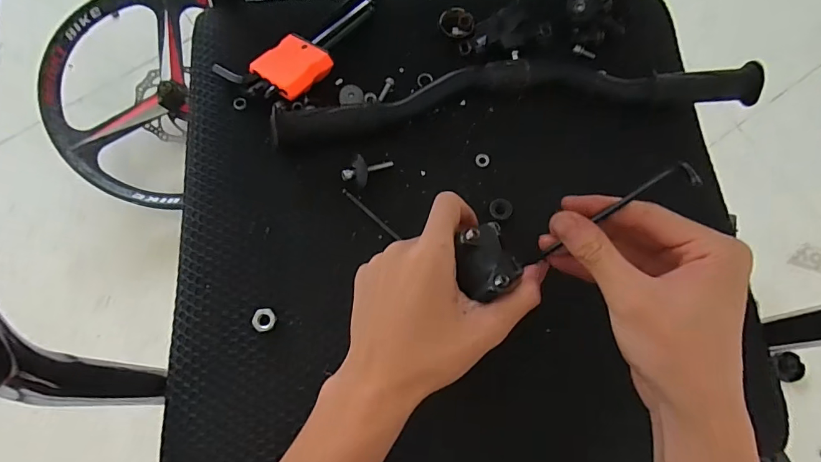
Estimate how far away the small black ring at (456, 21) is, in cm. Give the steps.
Edges: (438, 23), (475, 23)
Real span ≈ 3.4 cm
Span in the image = 475 - 438 = 37 px
Focal length ≈ 430 px
Depth = focal length · real span / span in the image = 430 · 3.4 / 37 = 39.5 cm
